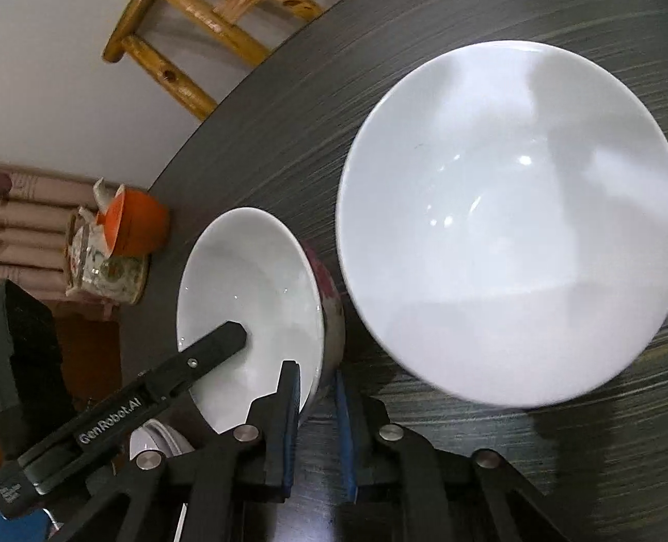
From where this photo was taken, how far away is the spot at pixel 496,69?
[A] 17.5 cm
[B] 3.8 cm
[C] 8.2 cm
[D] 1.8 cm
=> [C] 8.2 cm
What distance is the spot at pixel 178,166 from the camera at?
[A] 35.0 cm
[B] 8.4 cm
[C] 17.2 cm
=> [A] 35.0 cm
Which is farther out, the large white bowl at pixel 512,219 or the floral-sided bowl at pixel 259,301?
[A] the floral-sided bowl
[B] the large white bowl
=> [A] the floral-sided bowl
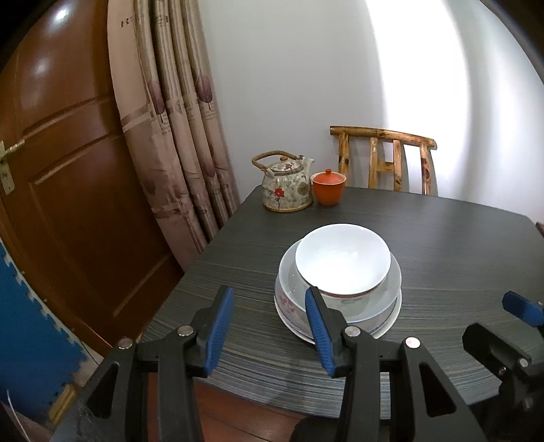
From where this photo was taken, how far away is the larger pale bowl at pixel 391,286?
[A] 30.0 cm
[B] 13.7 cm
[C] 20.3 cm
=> [C] 20.3 cm
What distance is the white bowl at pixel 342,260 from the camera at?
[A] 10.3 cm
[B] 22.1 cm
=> [B] 22.1 cm
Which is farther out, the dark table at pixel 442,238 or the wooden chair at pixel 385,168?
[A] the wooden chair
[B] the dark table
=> [A] the wooden chair
